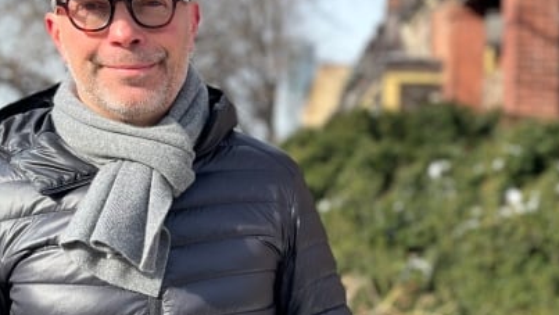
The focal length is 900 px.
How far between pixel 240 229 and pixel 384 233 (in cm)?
484

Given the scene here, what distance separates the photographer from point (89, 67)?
1.91m

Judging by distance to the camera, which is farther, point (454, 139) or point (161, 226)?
point (454, 139)

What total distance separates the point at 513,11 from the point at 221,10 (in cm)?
658

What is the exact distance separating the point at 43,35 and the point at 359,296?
6.40 metres

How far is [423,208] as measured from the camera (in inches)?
263

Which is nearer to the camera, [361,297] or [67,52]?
[67,52]

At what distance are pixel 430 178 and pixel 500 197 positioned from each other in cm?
95

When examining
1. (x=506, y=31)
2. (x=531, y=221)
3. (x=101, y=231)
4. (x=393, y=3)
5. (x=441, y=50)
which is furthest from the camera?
(x=393, y=3)

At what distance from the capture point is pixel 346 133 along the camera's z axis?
30.8 ft

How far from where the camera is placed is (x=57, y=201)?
1.88 meters

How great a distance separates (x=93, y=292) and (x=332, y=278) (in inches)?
21.9

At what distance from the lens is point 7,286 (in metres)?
1.90

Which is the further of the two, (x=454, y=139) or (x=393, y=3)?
(x=393, y=3)

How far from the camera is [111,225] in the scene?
177cm

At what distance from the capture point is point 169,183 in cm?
187

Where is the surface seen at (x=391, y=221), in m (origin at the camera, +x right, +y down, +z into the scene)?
(0.84, 0.48, 6.68)

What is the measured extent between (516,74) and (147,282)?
8581 millimetres

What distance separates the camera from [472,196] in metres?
6.51

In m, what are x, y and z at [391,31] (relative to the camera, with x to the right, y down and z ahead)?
(4.13, -4.63, 32.85)

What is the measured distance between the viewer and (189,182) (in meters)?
1.90

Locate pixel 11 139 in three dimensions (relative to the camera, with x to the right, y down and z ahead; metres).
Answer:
(-0.59, -0.04, 2.00)

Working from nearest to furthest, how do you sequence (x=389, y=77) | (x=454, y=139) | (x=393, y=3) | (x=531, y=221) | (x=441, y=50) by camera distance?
1. (x=531, y=221)
2. (x=454, y=139)
3. (x=389, y=77)
4. (x=441, y=50)
5. (x=393, y=3)
